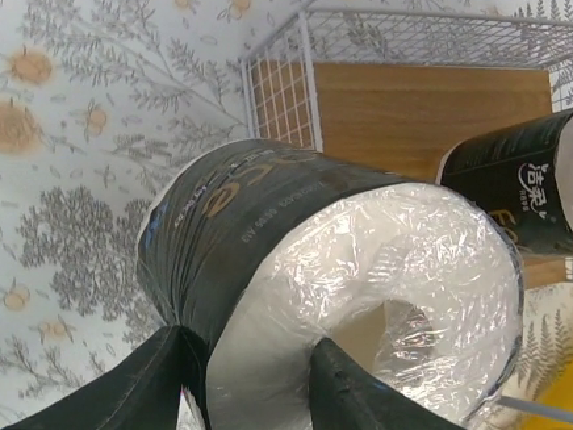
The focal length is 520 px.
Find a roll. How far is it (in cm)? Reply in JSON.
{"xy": [277, 247], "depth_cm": 11.6}
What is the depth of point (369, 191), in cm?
12.2
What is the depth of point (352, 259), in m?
0.126
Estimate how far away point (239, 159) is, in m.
0.171
